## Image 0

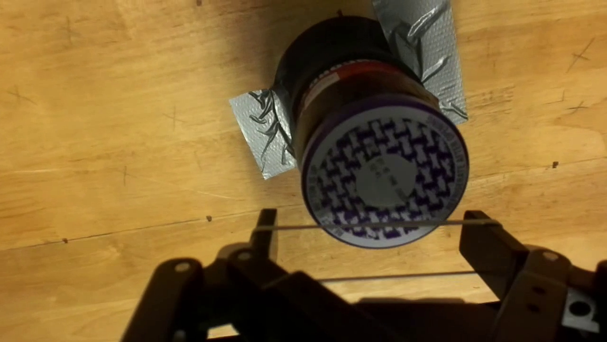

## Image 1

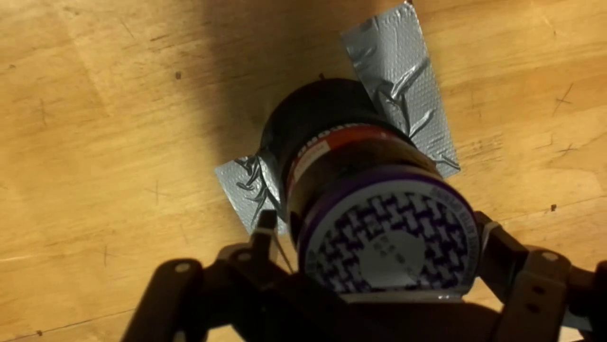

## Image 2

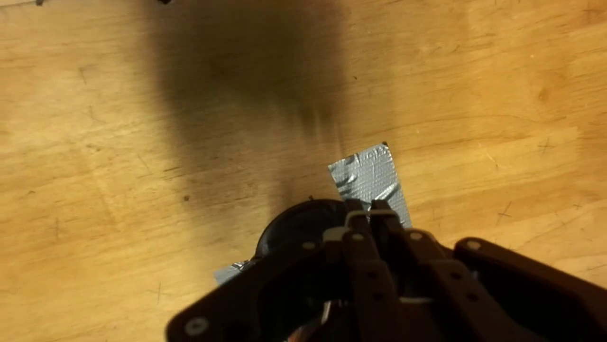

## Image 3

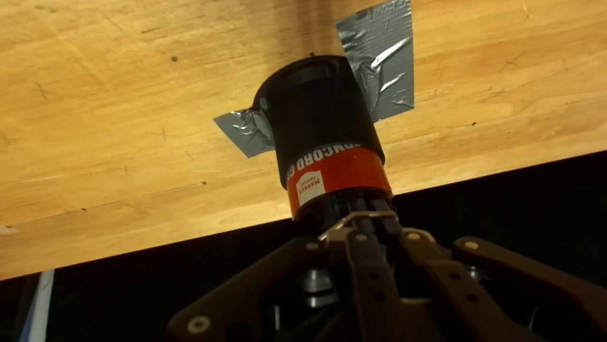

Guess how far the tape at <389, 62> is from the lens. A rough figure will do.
About 27 centimetres from the camera.
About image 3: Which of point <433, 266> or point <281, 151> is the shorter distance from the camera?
The nearer one is point <433, 266>.
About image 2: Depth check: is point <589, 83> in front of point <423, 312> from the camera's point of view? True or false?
False
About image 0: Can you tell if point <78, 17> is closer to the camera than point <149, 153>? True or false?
True
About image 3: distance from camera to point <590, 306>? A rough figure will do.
It's 9 centimetres away.
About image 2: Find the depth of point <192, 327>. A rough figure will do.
8 centimetres or so.
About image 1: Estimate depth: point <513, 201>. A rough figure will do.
Estimated at 27 centimetres.
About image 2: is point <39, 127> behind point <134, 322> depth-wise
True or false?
False
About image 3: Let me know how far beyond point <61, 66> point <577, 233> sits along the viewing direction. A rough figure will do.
About 46 centimetres further away.
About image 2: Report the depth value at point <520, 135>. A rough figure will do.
Its depth is about 28 centimetres.
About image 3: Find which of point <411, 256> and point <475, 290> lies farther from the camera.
It's point <411, 256>.
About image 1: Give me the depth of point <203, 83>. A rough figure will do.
23 centimetres or so.
